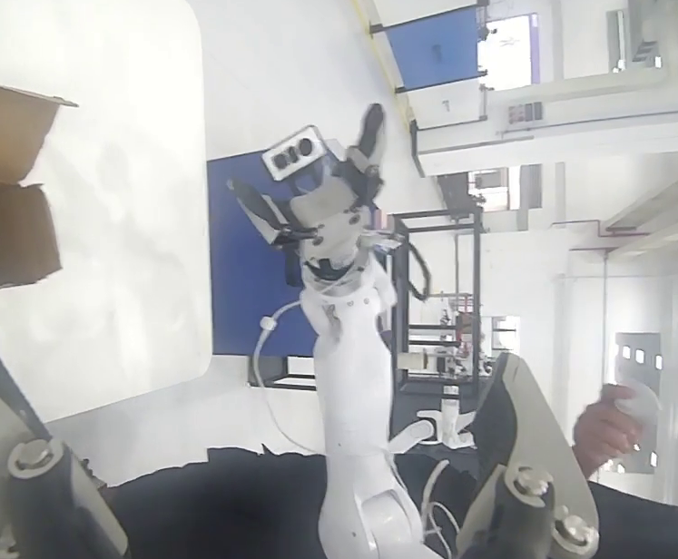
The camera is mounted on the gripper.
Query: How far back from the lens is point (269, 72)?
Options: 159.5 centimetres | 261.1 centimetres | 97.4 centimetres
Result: 261.1 centimetres
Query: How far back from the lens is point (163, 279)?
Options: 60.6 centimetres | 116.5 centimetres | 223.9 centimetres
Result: 60.6 centimetres
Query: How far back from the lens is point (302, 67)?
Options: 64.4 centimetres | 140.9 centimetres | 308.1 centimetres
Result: 308.1 centimetres
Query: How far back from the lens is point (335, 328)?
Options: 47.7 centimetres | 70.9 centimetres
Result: 47.7 centimetres
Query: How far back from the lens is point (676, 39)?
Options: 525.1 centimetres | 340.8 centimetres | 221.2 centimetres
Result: 525.1 centimetres
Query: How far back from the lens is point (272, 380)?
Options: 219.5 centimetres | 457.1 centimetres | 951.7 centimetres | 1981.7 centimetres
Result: 219.5 centimetres
